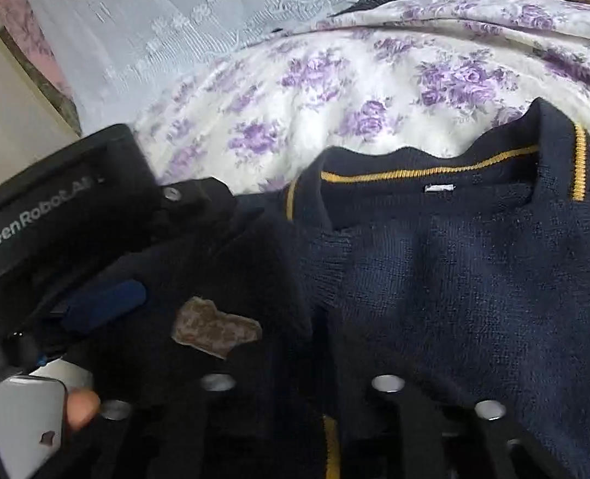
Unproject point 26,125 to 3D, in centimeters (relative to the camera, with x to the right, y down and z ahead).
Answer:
(-125.6, -52.2, 112.5)

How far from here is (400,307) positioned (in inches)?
4.83

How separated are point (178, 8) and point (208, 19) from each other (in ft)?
0.239

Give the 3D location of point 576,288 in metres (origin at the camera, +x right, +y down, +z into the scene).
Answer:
(0.098, 0.018, 0.086)

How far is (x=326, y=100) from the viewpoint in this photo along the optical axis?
0.260m

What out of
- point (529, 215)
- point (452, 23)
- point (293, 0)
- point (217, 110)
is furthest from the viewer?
point (293, 0)

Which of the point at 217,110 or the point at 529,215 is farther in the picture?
the point at 217,110

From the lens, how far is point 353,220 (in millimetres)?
160

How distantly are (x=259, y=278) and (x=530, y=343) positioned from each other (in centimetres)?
11.5

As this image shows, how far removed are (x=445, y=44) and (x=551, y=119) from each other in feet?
0.473

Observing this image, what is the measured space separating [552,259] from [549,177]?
1.55 inches

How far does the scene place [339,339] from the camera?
0.101 meters

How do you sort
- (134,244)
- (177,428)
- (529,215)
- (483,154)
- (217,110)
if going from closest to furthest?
(177,428)
(134,244)
(529,215)
(483,154)
(217,110)

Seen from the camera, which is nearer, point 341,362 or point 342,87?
point 341,362

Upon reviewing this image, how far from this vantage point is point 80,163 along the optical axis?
61 millimetres

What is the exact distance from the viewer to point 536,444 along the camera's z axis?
0.053 m

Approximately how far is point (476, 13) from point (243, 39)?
474 millimetres

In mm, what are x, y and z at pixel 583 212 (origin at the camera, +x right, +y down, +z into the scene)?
(114, -10, 96)

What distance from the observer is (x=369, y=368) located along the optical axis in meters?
0.089

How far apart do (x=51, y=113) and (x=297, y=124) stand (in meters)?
1.597

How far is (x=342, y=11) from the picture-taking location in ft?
1.419

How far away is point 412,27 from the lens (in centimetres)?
25.1

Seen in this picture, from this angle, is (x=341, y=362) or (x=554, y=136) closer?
(x=341, y=362)
